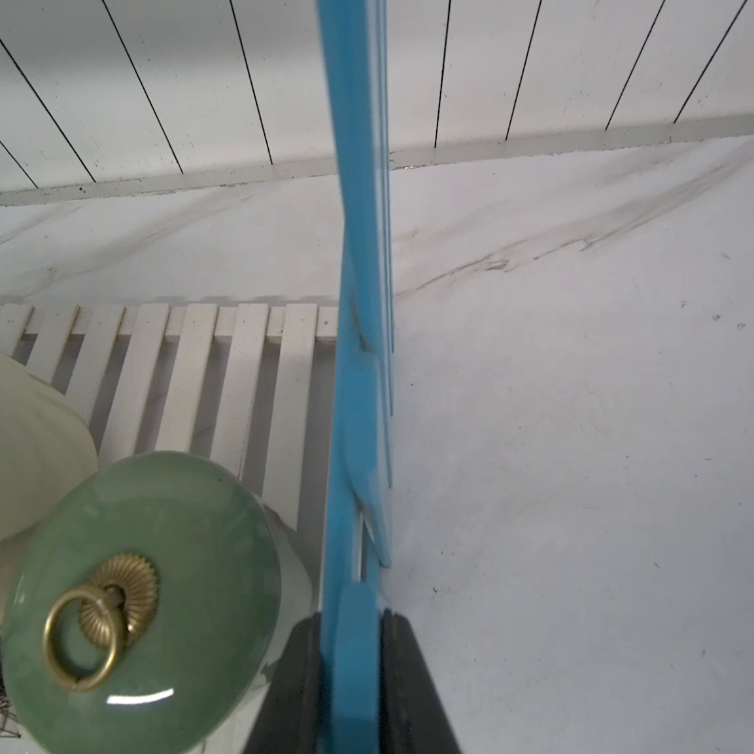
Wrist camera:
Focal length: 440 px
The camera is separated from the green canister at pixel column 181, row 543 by 12 centimeters.
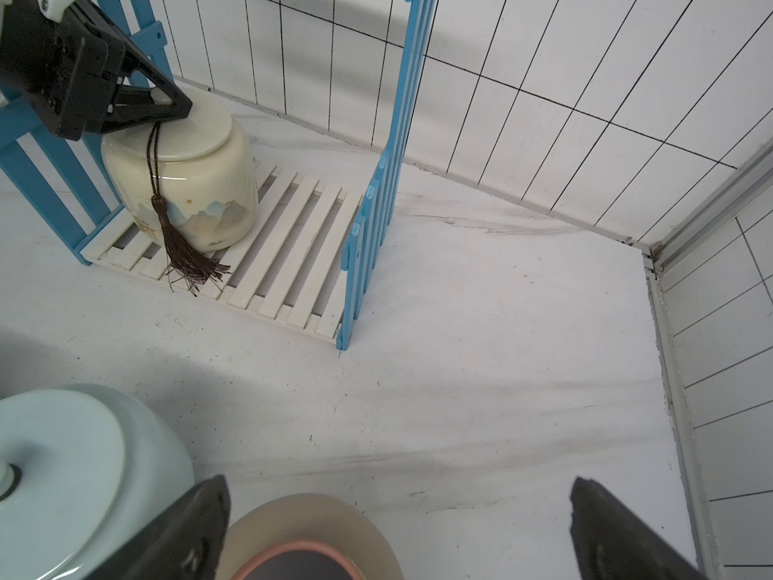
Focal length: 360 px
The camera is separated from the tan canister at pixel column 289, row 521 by 19 centimeters.
